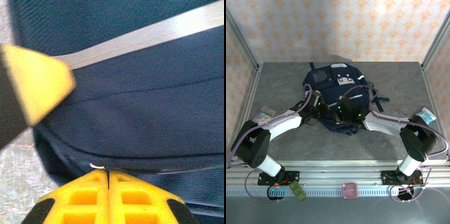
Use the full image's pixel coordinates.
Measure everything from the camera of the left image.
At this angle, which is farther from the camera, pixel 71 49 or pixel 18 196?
pixel 18 196

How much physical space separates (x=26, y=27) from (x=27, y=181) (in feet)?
0.579

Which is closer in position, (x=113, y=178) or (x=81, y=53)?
(x=113, y=178)

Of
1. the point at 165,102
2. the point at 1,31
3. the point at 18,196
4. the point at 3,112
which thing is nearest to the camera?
the point at 3,112

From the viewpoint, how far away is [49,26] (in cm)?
11.5

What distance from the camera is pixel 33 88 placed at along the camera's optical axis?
80 millimetres

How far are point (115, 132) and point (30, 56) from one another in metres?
0.057

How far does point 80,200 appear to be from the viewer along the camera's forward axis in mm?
73

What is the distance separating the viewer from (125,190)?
71mm

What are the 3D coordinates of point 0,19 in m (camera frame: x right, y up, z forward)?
(-0.182, 0.151, 0.292)

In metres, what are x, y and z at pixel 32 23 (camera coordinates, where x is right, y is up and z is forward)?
(-0.050, 0.056, 0.114)

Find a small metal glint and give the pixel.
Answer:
[94,166]

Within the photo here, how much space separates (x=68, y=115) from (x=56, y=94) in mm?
22

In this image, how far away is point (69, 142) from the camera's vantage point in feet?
0.357

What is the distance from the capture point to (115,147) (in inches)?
3.97

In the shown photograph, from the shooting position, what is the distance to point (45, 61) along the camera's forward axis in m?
0.091

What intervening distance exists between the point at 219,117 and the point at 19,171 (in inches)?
8.91

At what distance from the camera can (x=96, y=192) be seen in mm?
70
